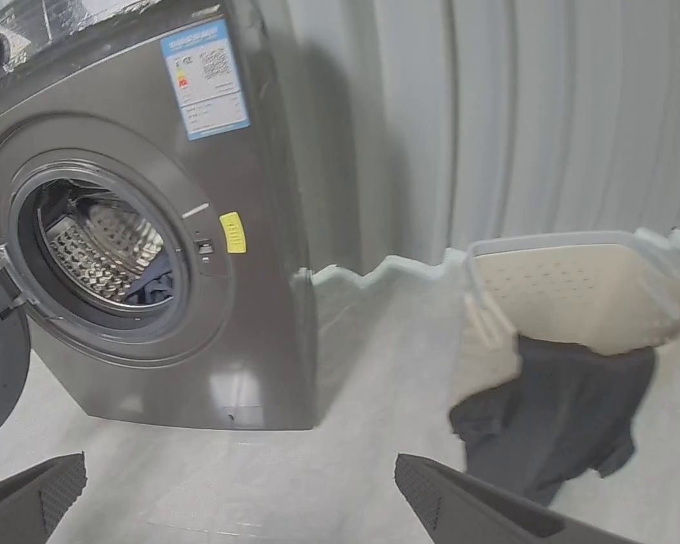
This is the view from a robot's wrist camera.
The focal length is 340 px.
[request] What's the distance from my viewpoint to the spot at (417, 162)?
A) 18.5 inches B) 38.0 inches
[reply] B
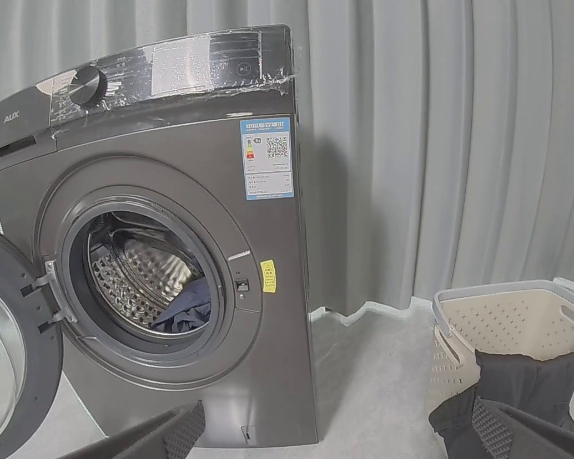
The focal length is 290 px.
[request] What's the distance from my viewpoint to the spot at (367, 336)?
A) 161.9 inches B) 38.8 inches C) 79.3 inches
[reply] B
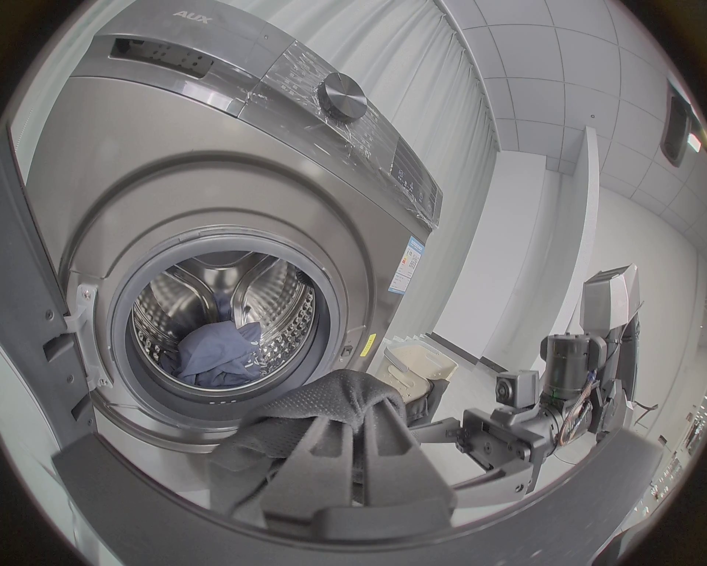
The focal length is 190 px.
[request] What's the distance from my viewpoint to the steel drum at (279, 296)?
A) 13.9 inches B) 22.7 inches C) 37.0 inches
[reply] B
